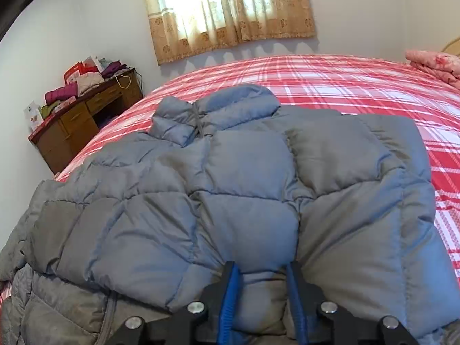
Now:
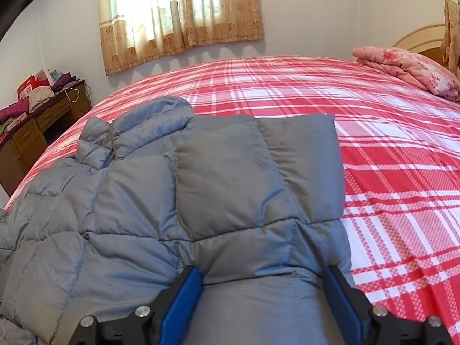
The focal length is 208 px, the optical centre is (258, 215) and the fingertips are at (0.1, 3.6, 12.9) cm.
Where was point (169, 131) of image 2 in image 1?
[258, 115]
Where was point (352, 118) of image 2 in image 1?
[419, 123]
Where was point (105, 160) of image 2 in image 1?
[188, 137]
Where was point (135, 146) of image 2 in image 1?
[225, 126]
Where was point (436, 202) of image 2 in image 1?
out of view
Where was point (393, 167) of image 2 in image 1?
[456, 171]
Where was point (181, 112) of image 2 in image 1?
[267, 100]
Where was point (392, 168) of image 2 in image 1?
[456, 172]
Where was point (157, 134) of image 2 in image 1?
[247, 117]
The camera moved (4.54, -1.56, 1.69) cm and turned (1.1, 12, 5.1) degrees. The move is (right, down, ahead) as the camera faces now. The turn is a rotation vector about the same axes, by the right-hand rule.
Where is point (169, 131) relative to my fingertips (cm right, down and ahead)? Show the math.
Same point in image 1: (258, 115)
Lens distortion: too large to triangulate
Depth by eye ≈ 21.4 cm
Right of the camera ≈ -10.4 cm
Down from the camera ≈ -9.8 cm
Offset = (right, down, depth) - fingertips = (-10.4, -9.8, 21.4) - (0.1, 3.6, 12.9) = (-10.5, -13.4, 8.5) cm
Between the fingers? no
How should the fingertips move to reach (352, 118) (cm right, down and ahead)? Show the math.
Same point in image 1: (419, 123)
Lens distortion: too large to triangulate
Depth by eye ≈ 25.3 cm
Right of the camera ≈ 13.5 cm
Down from the camera ≈ -13.8 cm
Offset = (right, down, depth) - fingertips = (13.5, -13.8, 25.3) - (0.1, 3.6, 12.9) = (13.4, -17.4, 12.4) cm
Between the fingers? no
